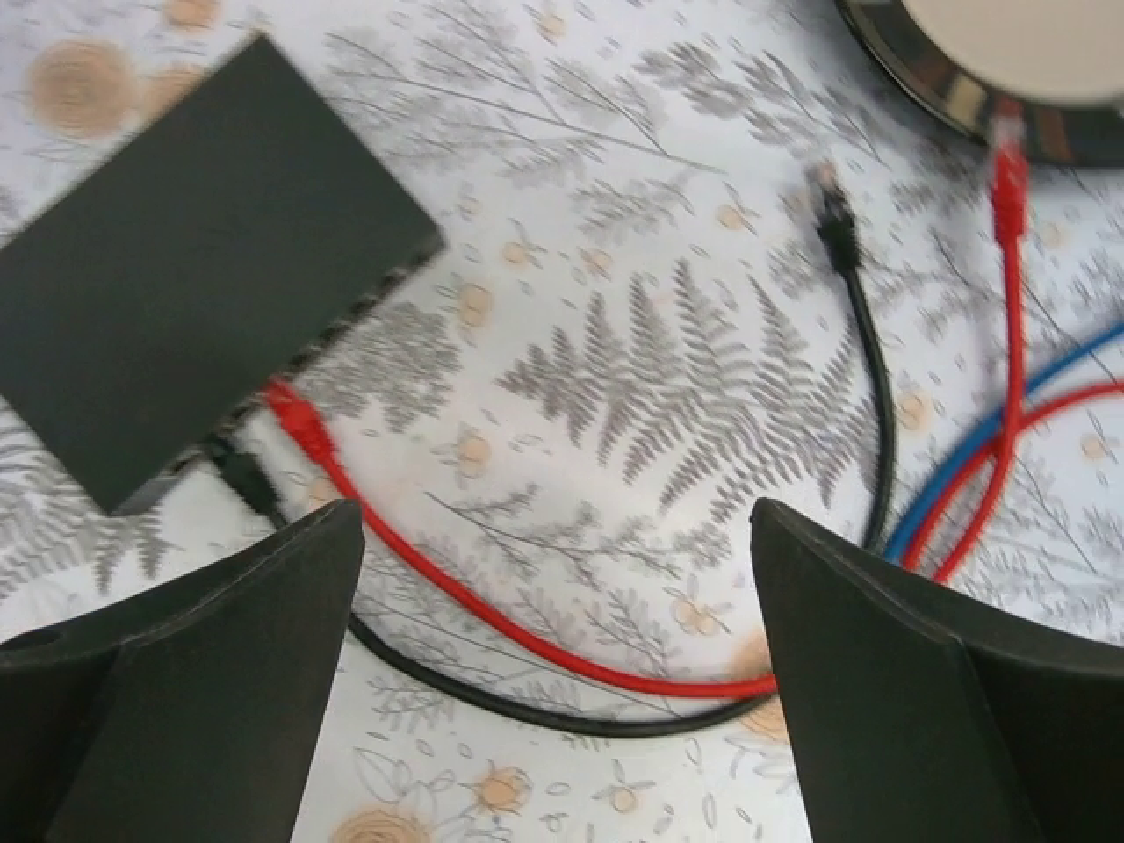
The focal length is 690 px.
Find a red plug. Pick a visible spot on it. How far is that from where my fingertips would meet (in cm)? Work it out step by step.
Where the fingertips would meet: pixel (556, 518), depth ≈ 14.9 cm
Red plug: pixel (299, 417), depth ≈ 25.4 cm
Ahead = object depth - fingertip depth = 25.4 - 14.9 = 10.5 cm
Right of the fingertips ≈ -9.6 cm
Down from the fingertips ≈ -2.4 cm
Distance = sqrt(ahead^2 + right^2 + down^2) = sqrt(10.5^2 + (-9.6)^2 + (-2.4)^2) = 14.4 cm
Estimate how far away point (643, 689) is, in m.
0.263
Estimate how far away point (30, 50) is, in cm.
27.2
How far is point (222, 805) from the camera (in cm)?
8.8
